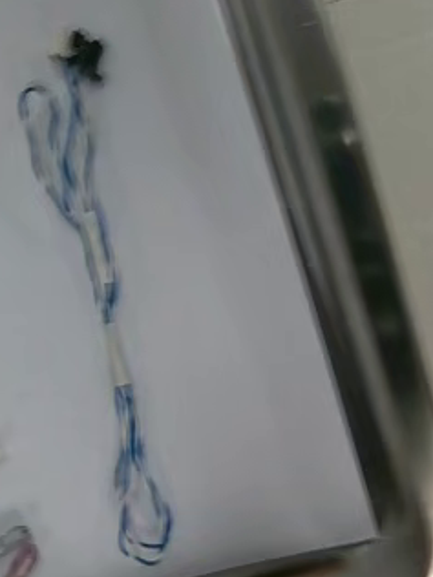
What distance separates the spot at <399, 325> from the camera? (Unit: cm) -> 17.8 cm
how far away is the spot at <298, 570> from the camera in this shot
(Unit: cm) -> 21.8 cm
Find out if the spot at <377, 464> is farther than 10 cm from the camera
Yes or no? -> Yes
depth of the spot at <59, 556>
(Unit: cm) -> 22.9 cm
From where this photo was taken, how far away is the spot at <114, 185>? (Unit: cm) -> 20.8 cm
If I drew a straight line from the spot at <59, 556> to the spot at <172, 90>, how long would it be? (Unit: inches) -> 5.8 in
